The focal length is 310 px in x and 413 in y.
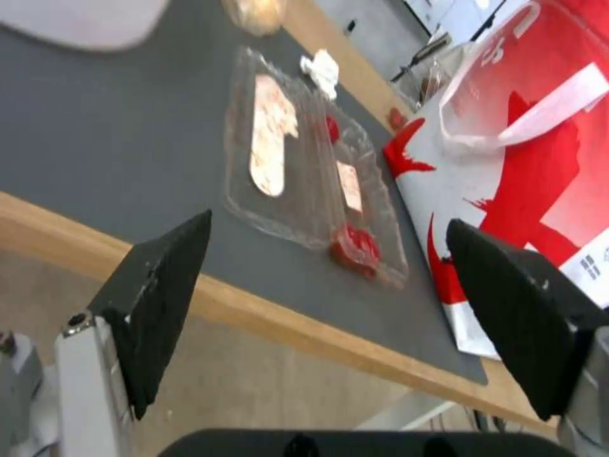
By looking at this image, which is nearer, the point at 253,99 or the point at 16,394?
the point at 16,394

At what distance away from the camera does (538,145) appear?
328mm

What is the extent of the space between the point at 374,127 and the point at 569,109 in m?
0.323

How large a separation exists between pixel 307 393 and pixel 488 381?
79.8 centimetres

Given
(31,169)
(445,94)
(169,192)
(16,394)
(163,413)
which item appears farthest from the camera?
(163,413)

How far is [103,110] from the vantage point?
0.205 metres

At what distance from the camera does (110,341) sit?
0.236 feet

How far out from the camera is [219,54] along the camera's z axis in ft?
1.092

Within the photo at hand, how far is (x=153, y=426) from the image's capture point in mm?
748

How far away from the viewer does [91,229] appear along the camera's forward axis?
0.170 m

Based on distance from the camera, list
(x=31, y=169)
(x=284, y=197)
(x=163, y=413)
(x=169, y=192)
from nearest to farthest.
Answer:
(x=31, y=169)
(x=169, y=192)
(x=284, y=197)
(x=163, y=413)

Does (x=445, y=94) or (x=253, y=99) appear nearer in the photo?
(x=253, y=99)

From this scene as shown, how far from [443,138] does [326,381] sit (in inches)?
39.04

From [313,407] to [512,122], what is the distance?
98.5cm

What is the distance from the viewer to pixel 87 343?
0.221ft

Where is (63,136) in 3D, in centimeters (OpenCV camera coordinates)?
(-14.2, -4.2, 18.0)

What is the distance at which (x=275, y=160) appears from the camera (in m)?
0.298

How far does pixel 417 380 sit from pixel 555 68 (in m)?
0.282

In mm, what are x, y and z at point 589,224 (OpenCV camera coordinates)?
(299, -5, 318)

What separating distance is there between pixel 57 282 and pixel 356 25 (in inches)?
115.99

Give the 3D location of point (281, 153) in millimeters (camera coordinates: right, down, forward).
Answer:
(-21, -58, 308)

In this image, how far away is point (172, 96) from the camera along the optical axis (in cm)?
25.5

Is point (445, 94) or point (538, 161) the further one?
point (445, 94)
